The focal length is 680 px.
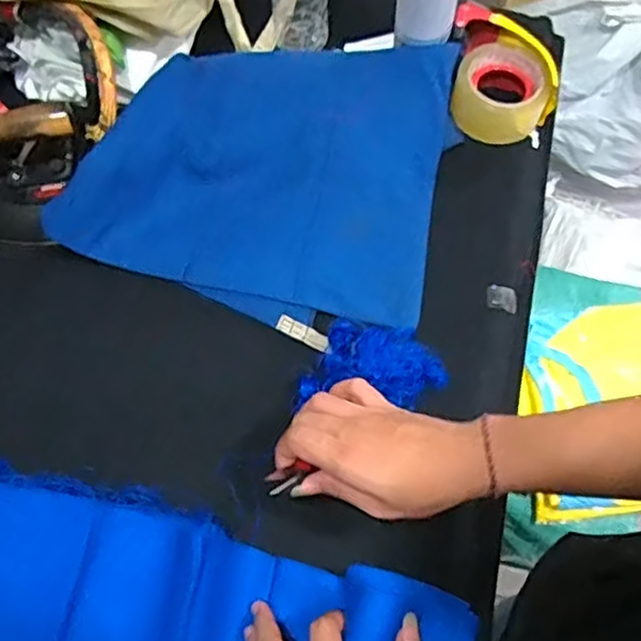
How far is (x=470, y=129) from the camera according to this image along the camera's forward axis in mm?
768

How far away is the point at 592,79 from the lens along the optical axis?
1249 mm

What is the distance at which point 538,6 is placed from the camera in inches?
48.69

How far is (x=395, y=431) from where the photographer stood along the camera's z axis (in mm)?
469

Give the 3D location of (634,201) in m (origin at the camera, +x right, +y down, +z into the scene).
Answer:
(0.659, -0.249, 1.456)

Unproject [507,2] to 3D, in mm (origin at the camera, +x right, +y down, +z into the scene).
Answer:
(369, -624, 1385)

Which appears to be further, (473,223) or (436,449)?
(473,223)

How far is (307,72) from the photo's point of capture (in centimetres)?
76.5

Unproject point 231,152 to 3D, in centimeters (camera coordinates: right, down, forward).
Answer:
(-9.3, -17.4, 71.4)

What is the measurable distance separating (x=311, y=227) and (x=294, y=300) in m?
0.083

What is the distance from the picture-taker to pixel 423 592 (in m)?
0.510

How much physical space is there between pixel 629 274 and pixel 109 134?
888mm

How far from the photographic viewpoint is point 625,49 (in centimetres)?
120.7

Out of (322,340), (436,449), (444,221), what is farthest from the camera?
(444,221)

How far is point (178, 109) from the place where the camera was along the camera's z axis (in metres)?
0.726

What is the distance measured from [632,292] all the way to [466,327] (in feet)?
1.519

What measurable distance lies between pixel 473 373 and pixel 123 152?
41.8cm

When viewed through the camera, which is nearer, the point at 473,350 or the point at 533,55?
the point at 473,350

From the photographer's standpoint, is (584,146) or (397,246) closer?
(397,246)

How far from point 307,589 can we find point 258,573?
44 millimetres

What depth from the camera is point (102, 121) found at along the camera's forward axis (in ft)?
2.232

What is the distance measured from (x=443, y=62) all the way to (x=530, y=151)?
0.457 feet

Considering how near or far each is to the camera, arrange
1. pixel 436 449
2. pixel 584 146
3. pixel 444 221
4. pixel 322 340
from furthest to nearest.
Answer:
pixel 584 146 → pixel 444 221 → pixel 322 340 → pixel 436 449
